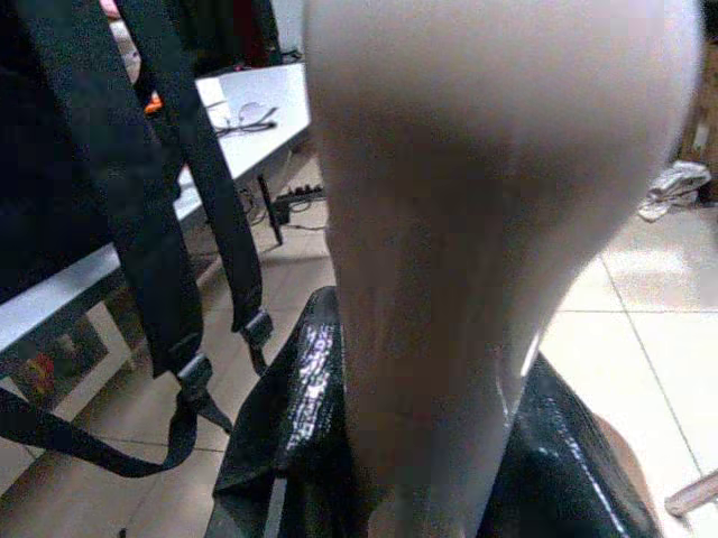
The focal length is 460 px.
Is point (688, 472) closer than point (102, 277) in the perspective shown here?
No

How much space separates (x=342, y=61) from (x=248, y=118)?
32.49 inches

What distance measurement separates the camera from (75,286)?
14.32 inches

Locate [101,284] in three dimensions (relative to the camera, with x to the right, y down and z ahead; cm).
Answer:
(-21.3, 1.3, 36.9)

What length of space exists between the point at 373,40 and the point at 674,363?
1207mm

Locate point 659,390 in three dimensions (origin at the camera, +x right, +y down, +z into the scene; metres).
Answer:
(0.623, 0.258, 0.958)

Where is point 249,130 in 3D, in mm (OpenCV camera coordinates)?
(-185, -224, 739)

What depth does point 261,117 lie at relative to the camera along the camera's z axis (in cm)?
80.5

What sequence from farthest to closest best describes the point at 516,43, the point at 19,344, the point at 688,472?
the point at 688,472, the point at 19,344, the point at 516,43

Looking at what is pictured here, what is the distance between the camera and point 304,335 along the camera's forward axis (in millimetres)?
69

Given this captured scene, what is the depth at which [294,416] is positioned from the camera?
0.188ft

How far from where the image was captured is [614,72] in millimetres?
46

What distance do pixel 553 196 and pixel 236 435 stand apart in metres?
0.05

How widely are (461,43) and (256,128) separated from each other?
751 millimetres

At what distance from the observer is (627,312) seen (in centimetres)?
116.7

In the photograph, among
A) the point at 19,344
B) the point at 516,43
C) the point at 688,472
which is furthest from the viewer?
the point at 688,472

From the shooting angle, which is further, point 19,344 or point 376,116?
point 19,344

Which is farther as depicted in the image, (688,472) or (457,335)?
(688,472)

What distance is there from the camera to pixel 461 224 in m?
0.05

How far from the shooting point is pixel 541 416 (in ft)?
0.19

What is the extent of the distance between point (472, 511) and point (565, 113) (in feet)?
0.17

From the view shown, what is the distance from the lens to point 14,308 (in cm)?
35.1
